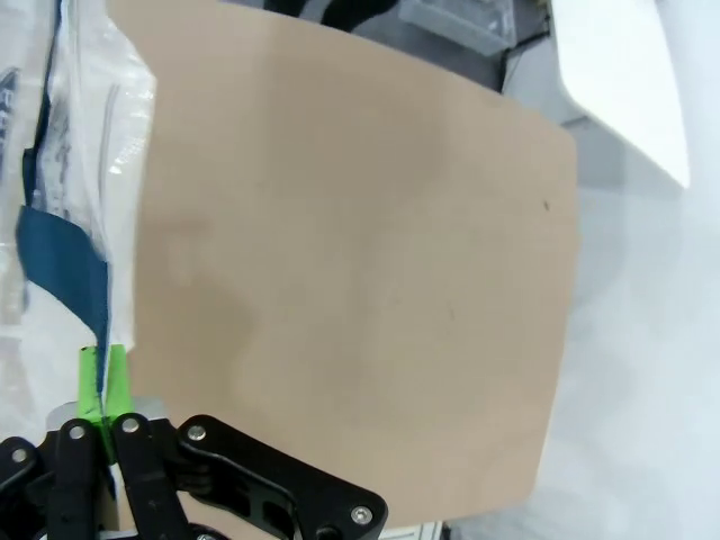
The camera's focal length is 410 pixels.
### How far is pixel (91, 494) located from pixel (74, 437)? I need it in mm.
20 mm

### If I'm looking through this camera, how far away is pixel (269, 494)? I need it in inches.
3.3 in

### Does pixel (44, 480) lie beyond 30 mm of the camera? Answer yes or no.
Yes

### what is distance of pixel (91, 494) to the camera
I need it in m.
0.064 m

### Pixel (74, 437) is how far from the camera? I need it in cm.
7.7 cm

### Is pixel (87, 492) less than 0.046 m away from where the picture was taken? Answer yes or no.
No

